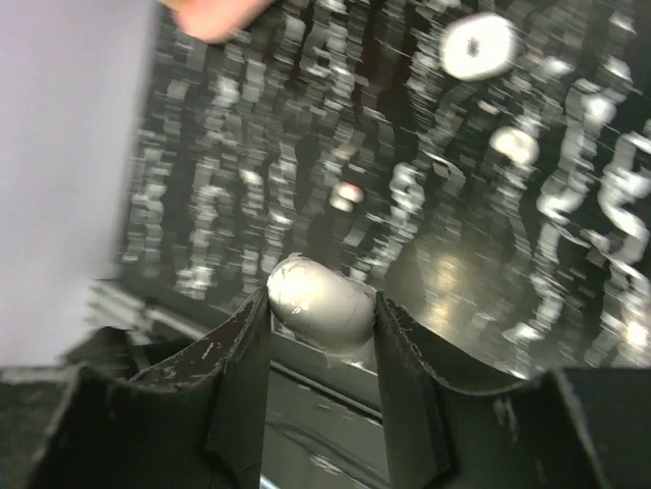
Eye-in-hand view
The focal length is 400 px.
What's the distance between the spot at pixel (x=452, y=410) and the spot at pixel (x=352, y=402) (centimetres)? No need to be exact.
35
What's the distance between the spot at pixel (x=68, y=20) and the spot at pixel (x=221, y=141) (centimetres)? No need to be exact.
34
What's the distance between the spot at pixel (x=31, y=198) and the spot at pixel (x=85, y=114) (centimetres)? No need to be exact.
16
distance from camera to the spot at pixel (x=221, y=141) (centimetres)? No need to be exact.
55
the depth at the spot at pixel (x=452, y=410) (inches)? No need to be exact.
3
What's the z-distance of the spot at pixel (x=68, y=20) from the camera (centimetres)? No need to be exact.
62
